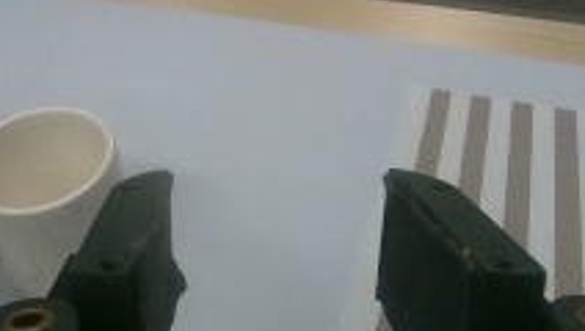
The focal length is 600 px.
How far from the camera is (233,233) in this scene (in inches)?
11.46

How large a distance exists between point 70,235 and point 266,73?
19.8 centimetres

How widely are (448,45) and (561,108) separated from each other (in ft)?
0.357

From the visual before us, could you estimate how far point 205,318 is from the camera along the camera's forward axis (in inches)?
10.08

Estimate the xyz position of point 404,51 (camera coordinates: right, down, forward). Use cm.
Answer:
(7.1, -7.5, 40.5)

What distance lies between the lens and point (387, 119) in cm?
35.3

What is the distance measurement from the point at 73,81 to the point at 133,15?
88mm

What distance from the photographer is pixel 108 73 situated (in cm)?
39.3

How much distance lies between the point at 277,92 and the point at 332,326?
0.547 feet

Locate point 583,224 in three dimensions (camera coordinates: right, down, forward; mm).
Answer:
(134, 28, 296)

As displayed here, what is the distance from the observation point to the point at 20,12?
0.460 m

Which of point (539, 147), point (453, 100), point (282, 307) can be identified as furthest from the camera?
point (453, 100)

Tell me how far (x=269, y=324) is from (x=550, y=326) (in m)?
0.195

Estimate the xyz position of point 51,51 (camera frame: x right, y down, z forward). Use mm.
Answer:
(-174, -82, 416)

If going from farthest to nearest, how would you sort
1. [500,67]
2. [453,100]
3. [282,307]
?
[500,67] > [453,100] > [282,307]

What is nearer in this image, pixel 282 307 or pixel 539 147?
pixel 282 307

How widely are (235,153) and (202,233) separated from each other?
60mm

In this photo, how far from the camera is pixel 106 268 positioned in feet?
0.237

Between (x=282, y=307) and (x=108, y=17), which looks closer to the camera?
(x=282, y=307)

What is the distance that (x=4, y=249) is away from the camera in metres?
0.232

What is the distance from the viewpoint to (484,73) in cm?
38.7

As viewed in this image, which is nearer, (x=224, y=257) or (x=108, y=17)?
(x=224, y=257)

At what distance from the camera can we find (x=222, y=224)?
0.295 meters
